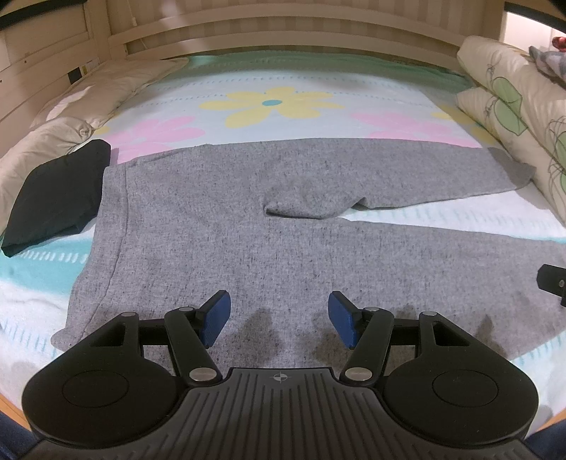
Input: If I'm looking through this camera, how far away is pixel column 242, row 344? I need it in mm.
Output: 207 mm
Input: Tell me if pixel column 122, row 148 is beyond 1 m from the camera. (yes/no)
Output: No
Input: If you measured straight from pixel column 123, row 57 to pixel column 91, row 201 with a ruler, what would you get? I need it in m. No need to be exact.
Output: 1.13 m
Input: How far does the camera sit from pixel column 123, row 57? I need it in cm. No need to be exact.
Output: 94 cm
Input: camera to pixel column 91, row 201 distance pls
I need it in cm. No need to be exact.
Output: 36 cm
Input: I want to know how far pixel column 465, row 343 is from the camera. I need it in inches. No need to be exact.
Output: 3 in
